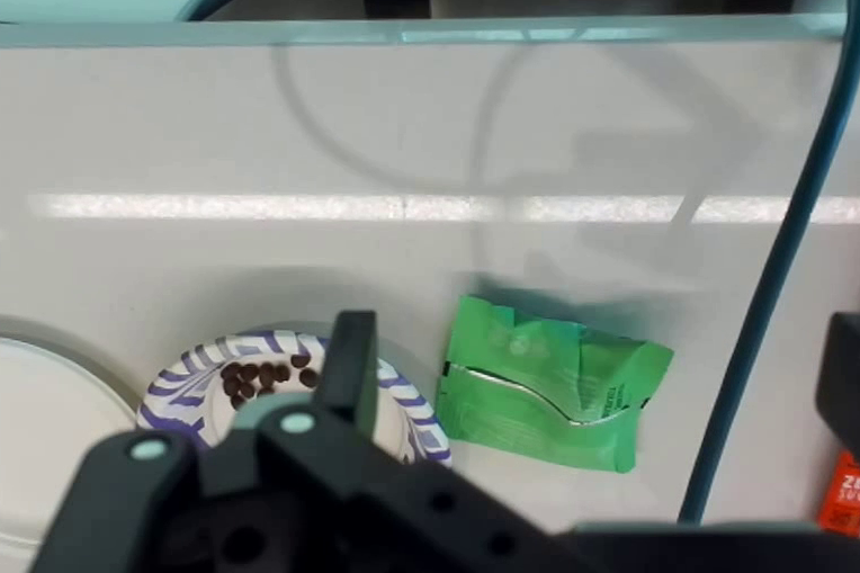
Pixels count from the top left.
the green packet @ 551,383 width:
9 cm.
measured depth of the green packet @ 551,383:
37 cm.
